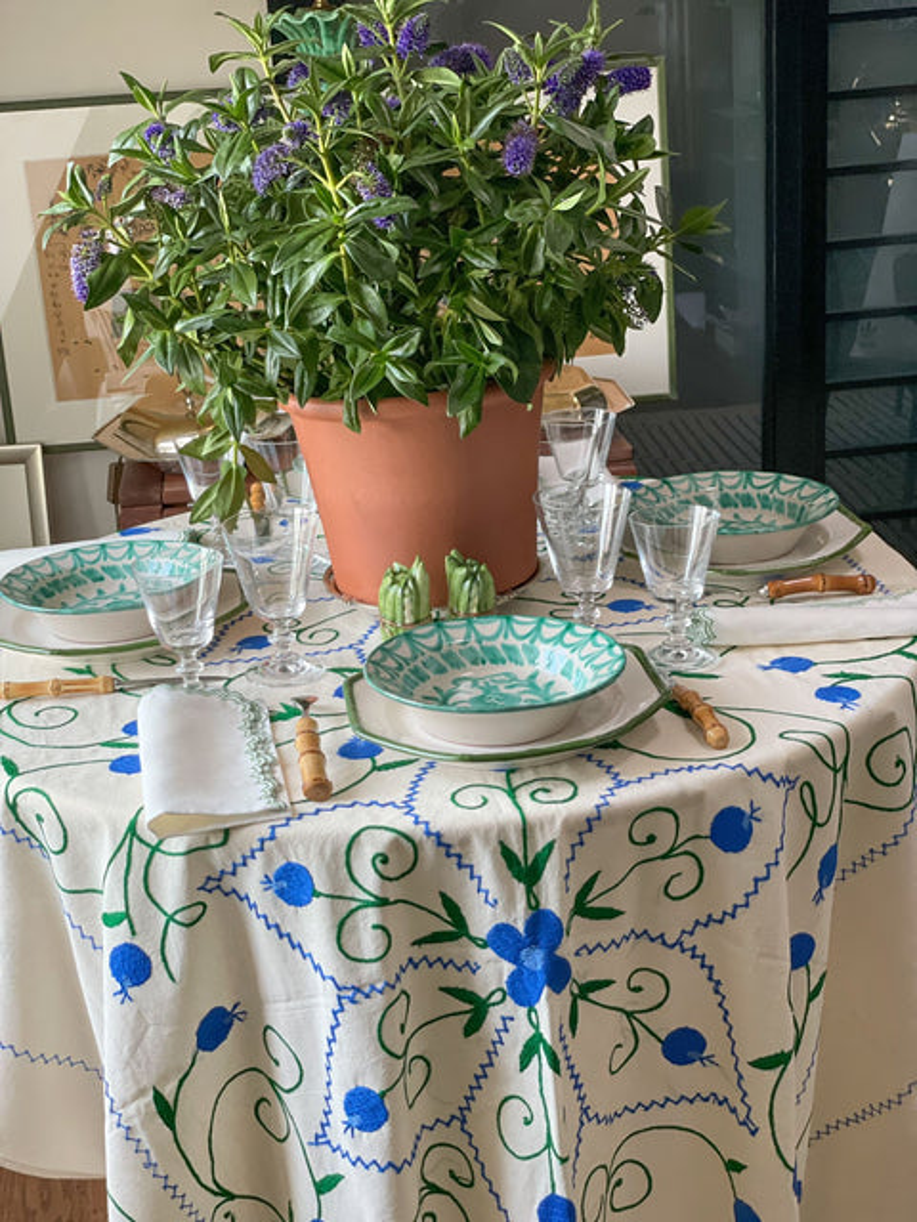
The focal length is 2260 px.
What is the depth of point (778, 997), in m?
1.849
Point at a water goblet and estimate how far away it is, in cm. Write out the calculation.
Location: (276, 581)
Edge pixels: (268, 506), (287, 682)
Span in pixels = √((287 − 268)² + (682 − 506)²) = 177 px
Actual span ≈ 15.8 cm
Distance = focal length × actual span ÷ span in pixels = 2260 × 15.8 ÷ 177 = 201.7 cm
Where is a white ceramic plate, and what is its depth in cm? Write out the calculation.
Location: (554, 745)
Edge pixels: (356, 730), (665, 699)
Span in pixels = √((665 − 356)² + (730 − 699)²) = 311 px
Actual span ≈ 26.0 cm
Distance = focal length × actual span ÷ span in pixels = 2260 × 26.0 ÷ 311 = 188.9 cm
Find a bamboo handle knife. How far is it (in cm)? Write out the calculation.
Location: (820, 585)
Edge pixels: (763, 590), (874, 581)
Span in pixels = √((874 − 763)² + (590 − 581)²) = 111 px
Actual span ≈ 10.6 cm
Distance = focal length × actual span ÷ span in pixels = 2260 × 10.6 ÷ 111 = 215.8 cm
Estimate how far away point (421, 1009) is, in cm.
180.4
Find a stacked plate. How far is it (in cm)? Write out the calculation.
Location: (499, 688)
Edge pixels: (346, 695), (656, 684)
Span in pixels = √((656 − 346)² + (695 − 684)²) = 310 px
Actual span ≈ 26.3 cm
Distance = focal length × actual span ÷ span in pixels = 2260 × 26.3 ÷ 310 = 191.7 cm
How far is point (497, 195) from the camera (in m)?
2.000
